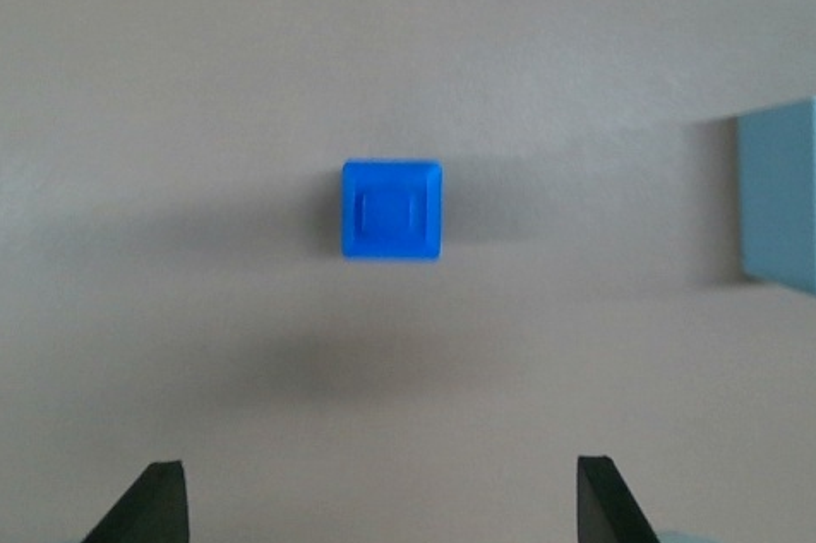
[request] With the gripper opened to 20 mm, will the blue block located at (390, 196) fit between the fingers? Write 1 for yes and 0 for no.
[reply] 0
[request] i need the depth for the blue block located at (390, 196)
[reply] 300 mm
